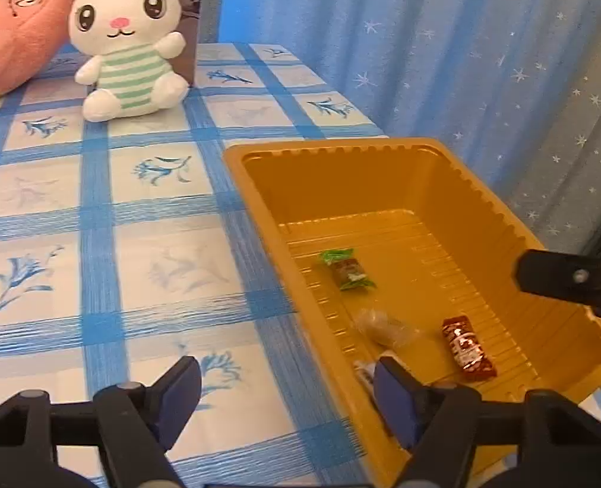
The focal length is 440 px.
- dist the white bunny toy at (126, 37) to the pink plush toy at (4, 42) (centimeters)? Tell me briefly.
- Close to 16 centimeters.
- Check whether the spot at (209, 437) lies at a greater depth than the pink plush toy at (4, 42). True or false?
- False
- Is the white bunny toy at (126, 37) less than 80 centimeters out from the lens? True or false?
- True
- Estimate the real-world distance between the spot at (101, 142) and the box at (190, 1). (in centimeters) Tell me briefly.
- Best guess: 20 centimeters.
- Between the spot at (344, 13) and the spot at (467, 334), what's the distance (centimeters)? Tell me briefly.
- They're about 61 centimeters apart.
- How far away from the viewer does the spot at (332, 67) sit (centimeters)? Tell me briefly.
- The camera is 76 centimeters from the spot at (332, 67).
- What distance is the spot at (467, 334) from the camera at (centimeters)? Tell me briefly.
- 29 centimeters.
